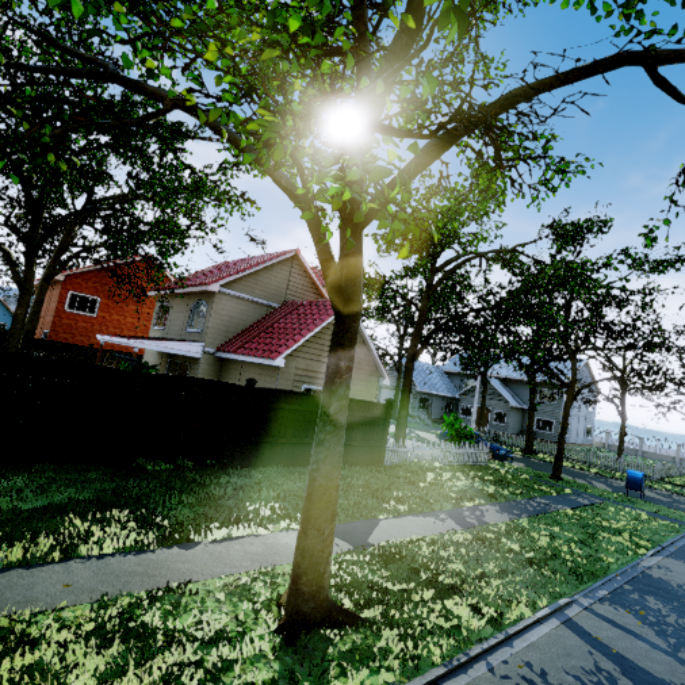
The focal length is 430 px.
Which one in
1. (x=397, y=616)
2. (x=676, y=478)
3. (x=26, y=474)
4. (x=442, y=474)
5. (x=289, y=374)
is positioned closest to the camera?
(x=397, y=616)

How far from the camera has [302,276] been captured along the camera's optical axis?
24.5 metres

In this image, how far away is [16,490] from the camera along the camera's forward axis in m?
7.55

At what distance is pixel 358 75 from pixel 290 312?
16.3 meters

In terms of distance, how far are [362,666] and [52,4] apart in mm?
6319

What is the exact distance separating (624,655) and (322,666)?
4.55 m

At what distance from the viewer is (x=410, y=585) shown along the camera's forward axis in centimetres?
705

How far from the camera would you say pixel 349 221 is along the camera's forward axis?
619 cm

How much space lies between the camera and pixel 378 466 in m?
16.0

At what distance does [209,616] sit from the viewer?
540 cm

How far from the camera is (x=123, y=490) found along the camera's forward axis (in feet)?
28.8

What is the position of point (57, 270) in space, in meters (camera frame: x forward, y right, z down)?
(27.94, -18.13, -4.65)

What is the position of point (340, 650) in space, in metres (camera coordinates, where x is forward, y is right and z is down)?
(5.20, -0.02, 3.59)

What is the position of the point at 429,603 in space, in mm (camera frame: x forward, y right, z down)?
(6813, 1358, 4020)

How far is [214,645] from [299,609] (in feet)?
3.40

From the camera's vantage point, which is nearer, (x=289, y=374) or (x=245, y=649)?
(x=245, y=649)

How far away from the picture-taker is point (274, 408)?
13.1 metres

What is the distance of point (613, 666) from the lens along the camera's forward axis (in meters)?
5.96

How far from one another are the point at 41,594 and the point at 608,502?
19.2m

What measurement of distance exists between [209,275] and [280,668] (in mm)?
21310

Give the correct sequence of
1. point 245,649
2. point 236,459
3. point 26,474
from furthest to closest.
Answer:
point 236,459
point 26,474
point 245,649

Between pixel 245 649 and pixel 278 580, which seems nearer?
pixel 245 649

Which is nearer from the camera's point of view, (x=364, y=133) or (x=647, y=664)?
(x=364, y=133)
